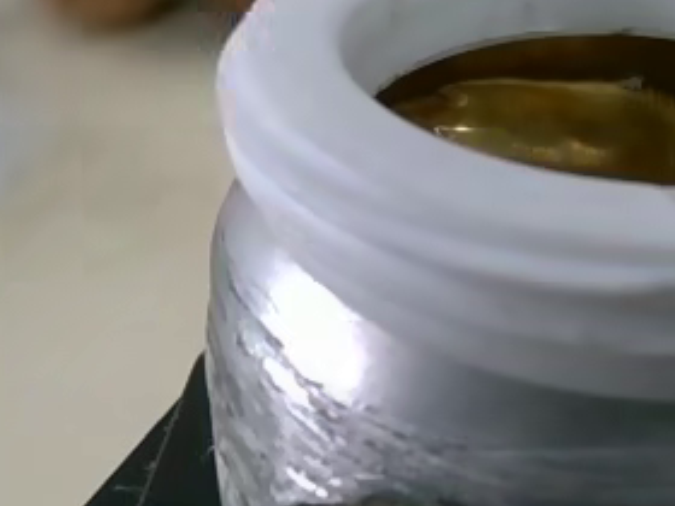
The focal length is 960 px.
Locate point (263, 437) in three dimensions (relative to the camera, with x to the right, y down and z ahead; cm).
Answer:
(-0.4, 1.1, 5.8)

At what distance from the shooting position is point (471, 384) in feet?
0.168

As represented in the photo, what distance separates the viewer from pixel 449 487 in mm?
53

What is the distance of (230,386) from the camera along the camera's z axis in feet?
0.198

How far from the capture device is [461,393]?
2.03 inches

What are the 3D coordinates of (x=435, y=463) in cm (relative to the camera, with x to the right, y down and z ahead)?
(0.5, 1.2, 5.3)

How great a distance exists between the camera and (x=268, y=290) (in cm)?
5.6

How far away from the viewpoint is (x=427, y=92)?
68mm

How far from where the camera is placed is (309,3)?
0.200ft

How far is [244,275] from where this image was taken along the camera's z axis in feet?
0.190

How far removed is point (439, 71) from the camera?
0.222ft

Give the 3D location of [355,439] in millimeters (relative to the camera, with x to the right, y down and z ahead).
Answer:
(1, 10, 54)
